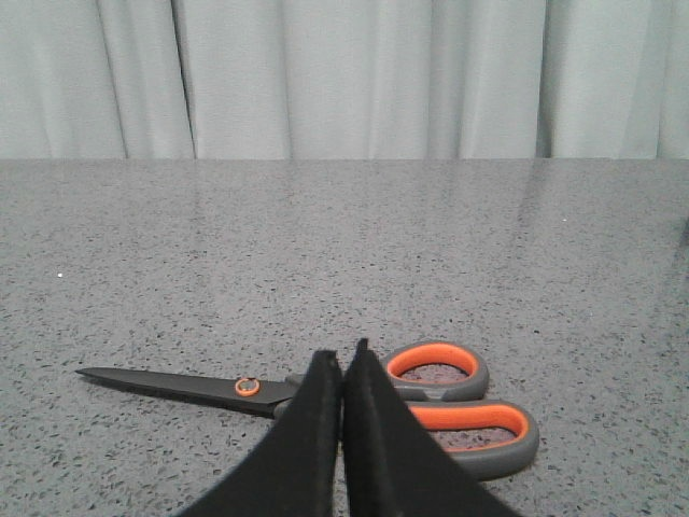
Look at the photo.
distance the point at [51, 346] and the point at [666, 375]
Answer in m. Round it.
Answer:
About 0.31 m, straight-line.
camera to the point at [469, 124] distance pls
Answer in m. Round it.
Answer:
About 0.61 m from the camera.
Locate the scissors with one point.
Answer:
[432, 404]
